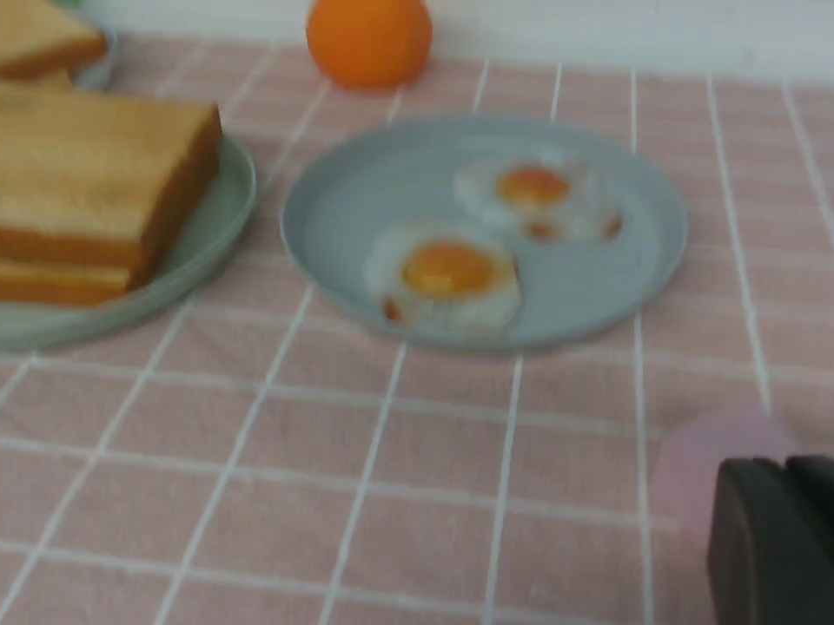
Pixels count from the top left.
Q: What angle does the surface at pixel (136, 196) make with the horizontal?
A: 4 deg
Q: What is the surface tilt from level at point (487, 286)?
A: 22 deg
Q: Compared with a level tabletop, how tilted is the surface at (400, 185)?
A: 0 deg
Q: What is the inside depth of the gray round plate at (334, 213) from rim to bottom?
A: 1.3 cm
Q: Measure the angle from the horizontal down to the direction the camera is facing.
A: 41 deg
